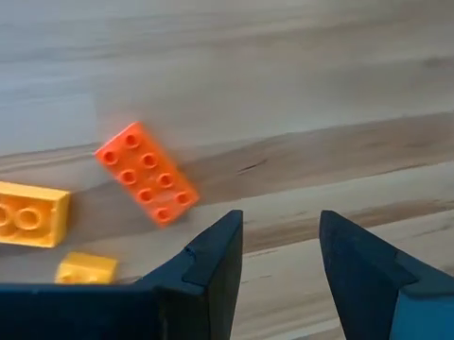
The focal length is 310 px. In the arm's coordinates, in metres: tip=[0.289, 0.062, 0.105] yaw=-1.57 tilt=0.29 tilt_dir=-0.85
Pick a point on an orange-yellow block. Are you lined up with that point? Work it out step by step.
Orange-yellow block: pixel (6, 212)
Spot straight below the gripper: (238, 175)
Error right in the picture ≈ -0.140 m
Error up in the picture ≈ -0.014 m
Picture right, in the arm's axes = (cos(yaw), sin(yaw)) = (cos(-1.57), sin(-1.57)) = (0.001, -1.000)
Picture up, in the arm's axes = (-sin(yaw), cos(yaw)) = (1.000, 0.001)
Move = error right × picture right + error up × picture up = -0.140 × (0.001, -1.000) + (-0.014) × (1.000, 0.001) = (-0.014, 0.140) m
New position = tip + move = (0.289, 0.062) + (-0.014, 0.140) = (0.275, 0.202) m
Length of the move = √((-0.014)² + 0.140²) = 0.141 m
Lined up (within 0.02 m)? 0.141 ≥ 0.02, so no
